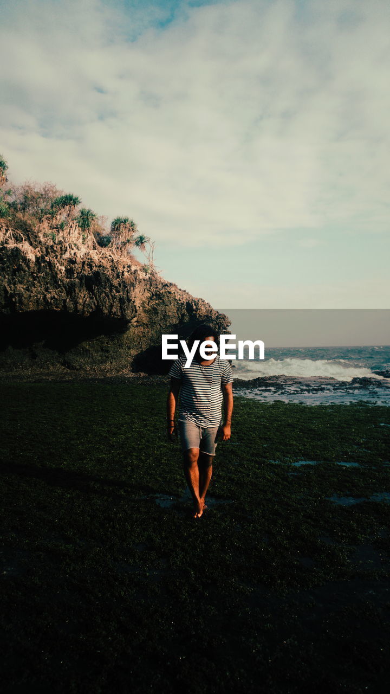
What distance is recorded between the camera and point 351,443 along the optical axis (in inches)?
365

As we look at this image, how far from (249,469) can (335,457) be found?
243 cm

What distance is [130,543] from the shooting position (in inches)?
157

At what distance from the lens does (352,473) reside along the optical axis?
6.80m

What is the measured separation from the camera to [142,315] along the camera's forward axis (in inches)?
1206

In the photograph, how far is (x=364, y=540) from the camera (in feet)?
13.8

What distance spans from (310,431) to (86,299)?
19032 millimetres

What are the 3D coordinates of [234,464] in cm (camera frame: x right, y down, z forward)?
(85, 255, 734)

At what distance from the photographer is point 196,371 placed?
15.4ft

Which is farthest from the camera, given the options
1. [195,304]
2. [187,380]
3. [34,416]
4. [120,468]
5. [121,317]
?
[195,304]

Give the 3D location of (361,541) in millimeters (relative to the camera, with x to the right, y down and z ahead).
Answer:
(2045, 2399, 4160)

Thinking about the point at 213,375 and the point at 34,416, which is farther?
the point at 34,416

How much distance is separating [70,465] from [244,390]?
58.3 ft

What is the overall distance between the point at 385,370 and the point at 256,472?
41620mm

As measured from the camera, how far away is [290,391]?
74.4 ft

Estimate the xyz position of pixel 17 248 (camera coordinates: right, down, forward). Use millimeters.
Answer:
(-11720, -6495, 22312)

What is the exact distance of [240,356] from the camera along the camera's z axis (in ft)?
214

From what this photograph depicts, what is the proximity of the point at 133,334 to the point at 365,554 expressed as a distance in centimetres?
2783

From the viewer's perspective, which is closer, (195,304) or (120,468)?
(120,468)

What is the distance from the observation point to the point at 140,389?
67.3 ft

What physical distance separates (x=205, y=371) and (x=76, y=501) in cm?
279

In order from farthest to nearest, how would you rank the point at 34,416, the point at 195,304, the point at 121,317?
the point at 195,304 > the point at 121,317 > the point at 34,416

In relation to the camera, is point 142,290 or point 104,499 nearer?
point 104,499
